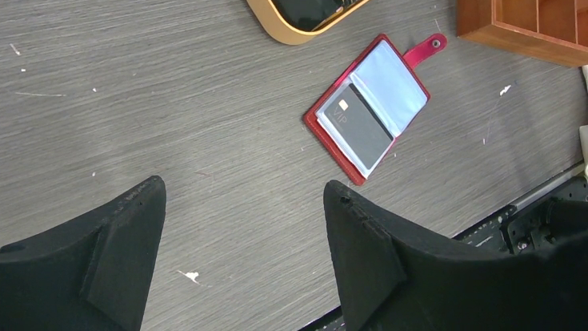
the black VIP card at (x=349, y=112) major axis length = 8.5 cm
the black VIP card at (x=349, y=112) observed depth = 38.0 cm
